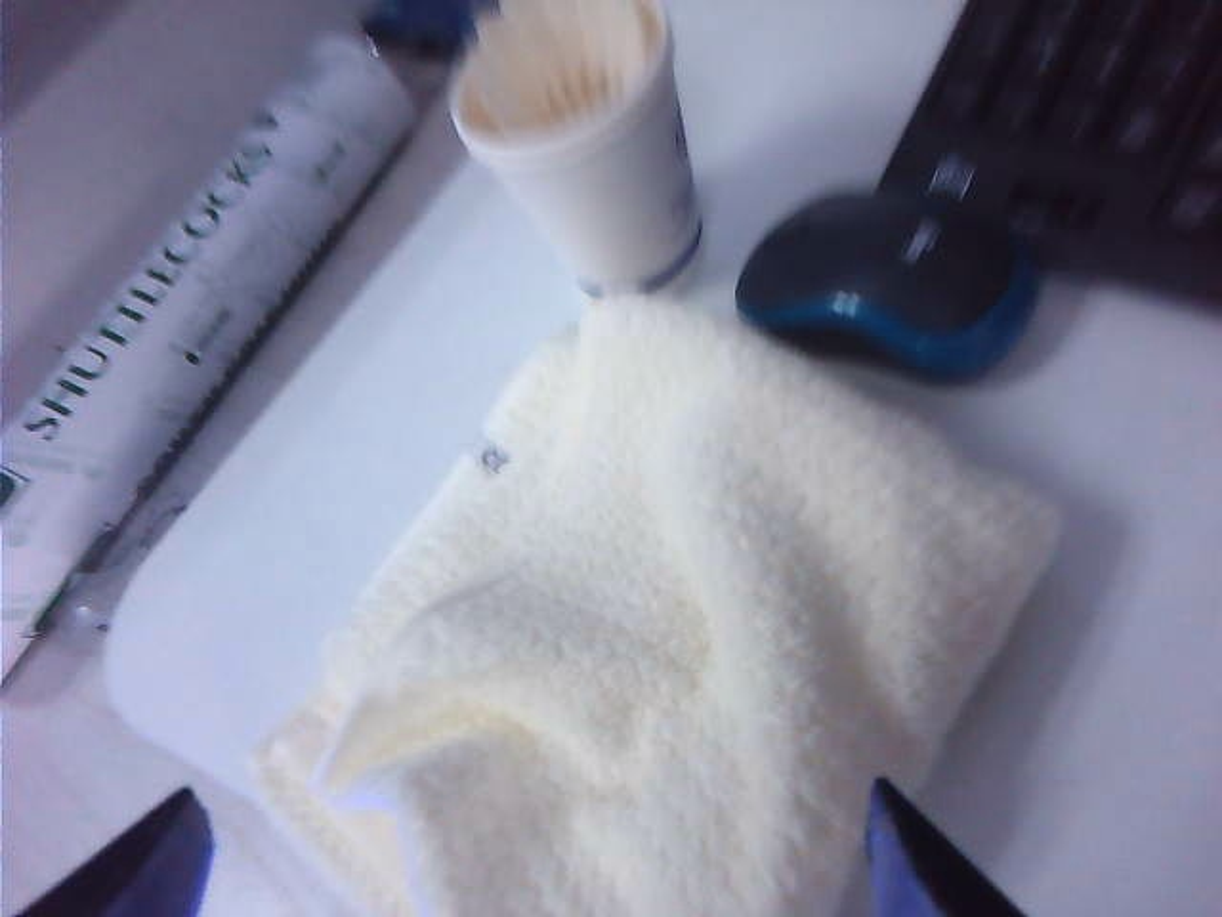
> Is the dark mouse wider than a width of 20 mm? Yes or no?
yes
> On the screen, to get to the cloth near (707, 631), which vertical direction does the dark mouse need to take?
down
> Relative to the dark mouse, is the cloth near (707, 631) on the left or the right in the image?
left
